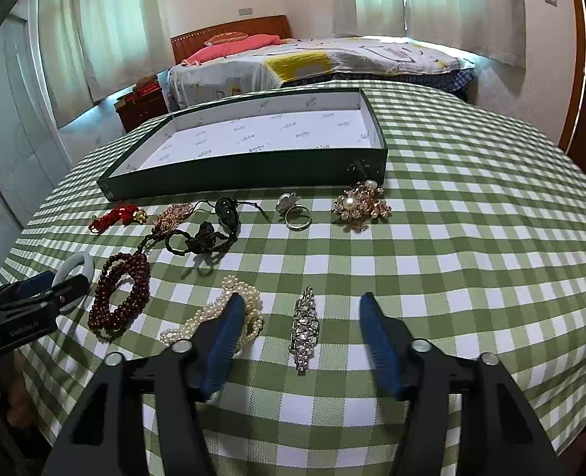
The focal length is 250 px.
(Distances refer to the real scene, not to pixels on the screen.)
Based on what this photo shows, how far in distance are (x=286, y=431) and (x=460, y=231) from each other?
168 millimetres

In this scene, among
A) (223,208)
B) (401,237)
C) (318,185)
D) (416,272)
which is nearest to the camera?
(416,272)

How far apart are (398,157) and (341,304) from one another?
0.17m

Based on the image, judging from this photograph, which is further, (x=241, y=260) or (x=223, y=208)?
(x=223, y=208)

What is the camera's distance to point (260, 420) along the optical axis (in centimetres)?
9.0

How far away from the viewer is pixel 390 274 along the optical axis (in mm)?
137

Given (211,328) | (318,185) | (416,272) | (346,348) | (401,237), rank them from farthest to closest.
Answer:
(318,185), (401,237), (416,272), (346,348), (211,328)

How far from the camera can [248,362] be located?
0.11 meters

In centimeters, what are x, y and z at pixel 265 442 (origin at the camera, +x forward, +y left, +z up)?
(8.3, 1.3, -9.3)

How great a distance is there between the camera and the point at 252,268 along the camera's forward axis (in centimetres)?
15.6

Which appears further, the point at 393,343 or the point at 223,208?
the point at 223,208

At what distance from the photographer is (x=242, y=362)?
0.11 meters

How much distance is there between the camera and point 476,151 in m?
0.23

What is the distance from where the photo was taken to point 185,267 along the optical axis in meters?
0.16

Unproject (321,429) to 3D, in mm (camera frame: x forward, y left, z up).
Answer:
(85, -12, -85)

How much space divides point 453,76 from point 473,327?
1498mm

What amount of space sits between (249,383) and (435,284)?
11.6 centimetres

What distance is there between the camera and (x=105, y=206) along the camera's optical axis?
25.4 centimetres

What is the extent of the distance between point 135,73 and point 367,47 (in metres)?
2.11

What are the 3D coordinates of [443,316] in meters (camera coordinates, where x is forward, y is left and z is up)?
(0.112, -0.082, -0.043)

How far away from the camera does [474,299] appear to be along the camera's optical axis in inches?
4.44

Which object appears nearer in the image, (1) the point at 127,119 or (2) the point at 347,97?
(2) the point at 347,97

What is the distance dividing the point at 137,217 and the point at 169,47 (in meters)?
2.49
